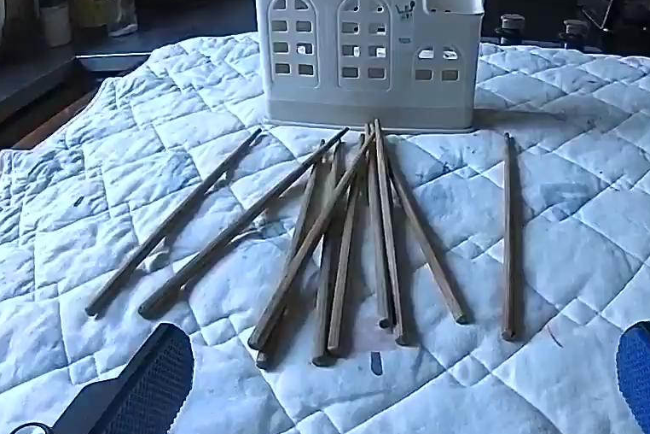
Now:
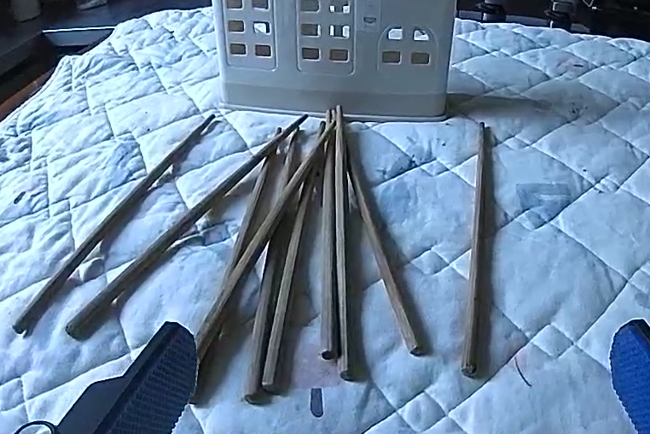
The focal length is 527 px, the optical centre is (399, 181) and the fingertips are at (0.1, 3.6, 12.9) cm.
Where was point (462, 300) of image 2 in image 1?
[498, 279]
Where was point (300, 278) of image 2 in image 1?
[354, 264]
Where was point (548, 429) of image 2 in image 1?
[580, 381]
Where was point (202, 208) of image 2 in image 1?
[258, 208]
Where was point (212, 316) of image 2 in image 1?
[278, 296]
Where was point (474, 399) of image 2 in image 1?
[514, 359]
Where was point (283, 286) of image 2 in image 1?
[340, 271]
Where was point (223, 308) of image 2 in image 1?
[287, 290]
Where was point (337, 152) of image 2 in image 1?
[378, 159]
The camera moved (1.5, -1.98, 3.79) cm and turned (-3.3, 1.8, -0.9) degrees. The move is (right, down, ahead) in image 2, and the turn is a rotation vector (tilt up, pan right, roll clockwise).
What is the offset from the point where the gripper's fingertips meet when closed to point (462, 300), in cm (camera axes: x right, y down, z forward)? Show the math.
Match in image 1: (498, 279)
Lens distortion: small
Corrected for the turn = (498, 279) rotated by (3.3, -1.8, 0.9) degrees = (479, 249)
Shift in y = 249 - 300 = -51 px
Pixels from centre = 249 - 181 = 68 px
Depth = (focal length · move down - pixels from centre · move ahead) / shift = (527 · (-1.98) - 68 · 3.79) / (-51) = (-1043.46 - 257.72) / (-51) = -1301.18 / (-51) = 25.5 cm
Right of the camera ≈ 3.1 cm
Down from the camera ≈ 5.9 cm
Offset = (right, down, depth) - fingertips = (3.1, 5.9, 25.5) - (0.1, 3.6, 12.9) = (3.0, 2.3, 12.6) cm
Would closing now pinch that exact spot? no
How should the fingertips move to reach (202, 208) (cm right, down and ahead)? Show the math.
Match in image 1: (258, 208)
Lens distortion: too large to triangulate
Estimated depth ≈ 29.8 cm
Right of the camera ≈ -11.7 cm
Down from the camera ≈ 1.6 cm
Offset = (right, down, depth) - fingertips = (-11.7, 1.6, 29.8) - (0.1, 3.6, 12.9) = (-11.8, -2.0, 16.9) cm
Would closing now pinch that exact spot? no
